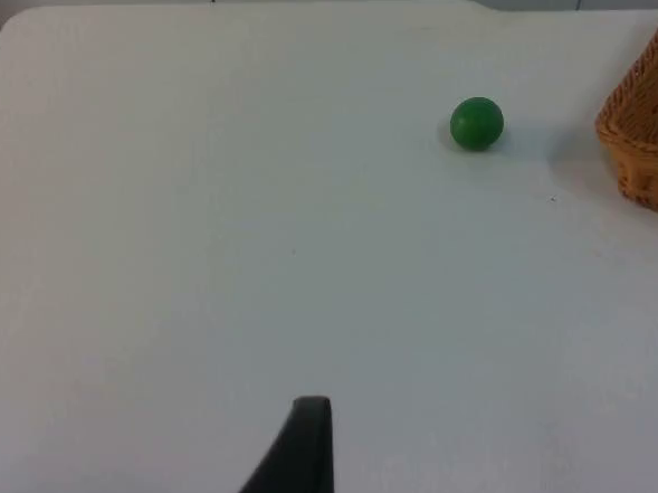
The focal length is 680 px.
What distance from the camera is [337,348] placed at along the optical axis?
1.509 feet

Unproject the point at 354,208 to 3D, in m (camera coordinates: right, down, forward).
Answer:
(0.021, -0.030, 0.548)

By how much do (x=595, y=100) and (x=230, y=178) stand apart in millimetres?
343

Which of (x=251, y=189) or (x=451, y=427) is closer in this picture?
(x=451, y=427)

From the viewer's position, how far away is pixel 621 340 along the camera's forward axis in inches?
18.18

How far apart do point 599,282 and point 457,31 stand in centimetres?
33.8

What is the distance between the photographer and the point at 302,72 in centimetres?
67.2

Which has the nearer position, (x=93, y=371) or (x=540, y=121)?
(x=93, y=371)

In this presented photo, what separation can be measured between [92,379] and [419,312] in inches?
8.74

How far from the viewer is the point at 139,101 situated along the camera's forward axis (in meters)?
0.643

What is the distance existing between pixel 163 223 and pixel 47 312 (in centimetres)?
10.8

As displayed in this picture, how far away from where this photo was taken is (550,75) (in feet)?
2.175

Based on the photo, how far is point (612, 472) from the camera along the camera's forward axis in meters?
0.402

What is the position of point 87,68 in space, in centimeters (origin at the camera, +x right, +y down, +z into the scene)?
(-23.5, -17.3, 67.7)

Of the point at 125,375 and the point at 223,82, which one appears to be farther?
the point at 223,82

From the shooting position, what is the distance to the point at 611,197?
0.552 m

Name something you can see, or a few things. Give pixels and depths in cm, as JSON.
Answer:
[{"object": "green ball", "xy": [476, 123], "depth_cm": 56.8}, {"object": "basket", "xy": [649, 128], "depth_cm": 57.8}]

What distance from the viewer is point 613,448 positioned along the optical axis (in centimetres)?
41.1
